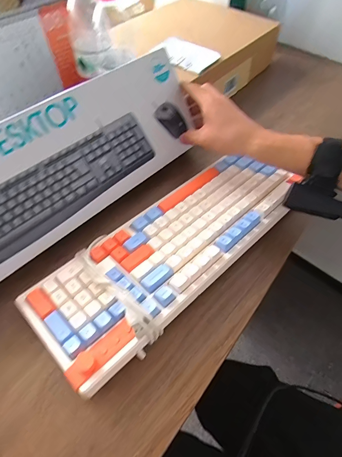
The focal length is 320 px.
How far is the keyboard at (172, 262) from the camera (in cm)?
41.7
